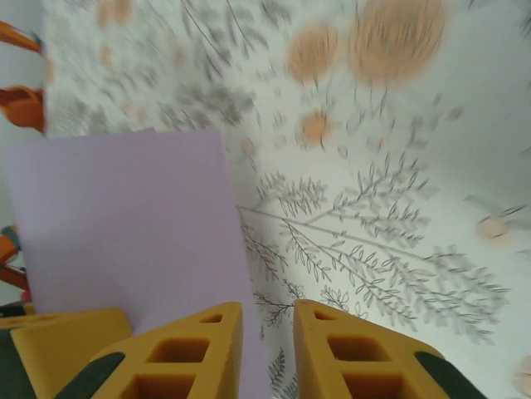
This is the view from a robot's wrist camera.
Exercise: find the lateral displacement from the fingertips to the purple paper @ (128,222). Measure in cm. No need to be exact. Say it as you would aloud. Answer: Six centimetres left.
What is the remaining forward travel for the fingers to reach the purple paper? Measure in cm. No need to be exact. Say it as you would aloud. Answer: Six centimetres.
